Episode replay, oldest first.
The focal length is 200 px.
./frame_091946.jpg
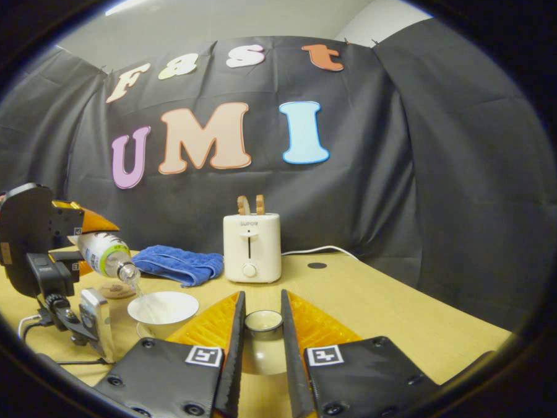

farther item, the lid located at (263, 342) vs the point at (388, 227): the point at (388, 227)
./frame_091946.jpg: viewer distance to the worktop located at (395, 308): 25.6 centimetres
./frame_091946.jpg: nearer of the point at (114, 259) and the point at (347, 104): the point at (114, 259)
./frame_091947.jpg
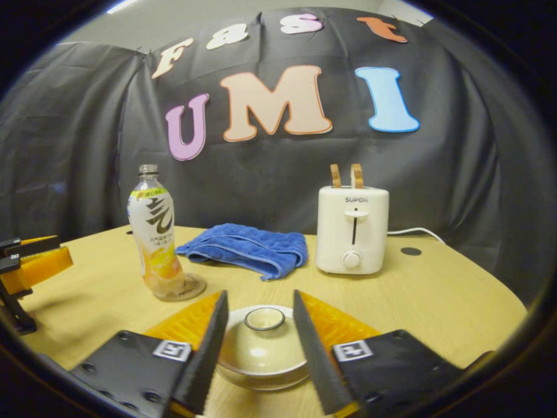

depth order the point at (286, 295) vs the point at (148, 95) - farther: the point at (148, 95)
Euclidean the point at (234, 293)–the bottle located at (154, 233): 16.4 centimetres
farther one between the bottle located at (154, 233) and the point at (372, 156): the point at (372, 156)
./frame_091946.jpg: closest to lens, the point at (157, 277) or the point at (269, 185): the point at (157, 277)
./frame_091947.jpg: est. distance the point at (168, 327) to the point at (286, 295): 23.6 centimetres
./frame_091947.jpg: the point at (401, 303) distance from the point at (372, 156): 50.6 centimetres
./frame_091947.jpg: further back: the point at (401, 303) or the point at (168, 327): the point at (401, 303)
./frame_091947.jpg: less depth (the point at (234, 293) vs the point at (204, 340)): the point at (204, 340)
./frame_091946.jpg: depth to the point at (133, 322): 19.4 centimetres
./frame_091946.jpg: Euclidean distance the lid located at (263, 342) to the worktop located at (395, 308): 27.8 centimetres
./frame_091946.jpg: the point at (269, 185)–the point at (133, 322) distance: 66.0 centimetres
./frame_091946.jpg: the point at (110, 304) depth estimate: 22.3 centimetres
